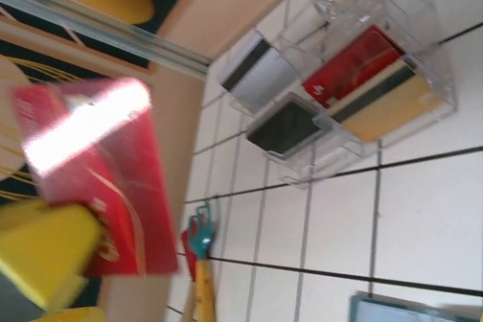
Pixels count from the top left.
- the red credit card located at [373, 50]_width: 3.1cm
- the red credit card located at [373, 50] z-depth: 28.6cm
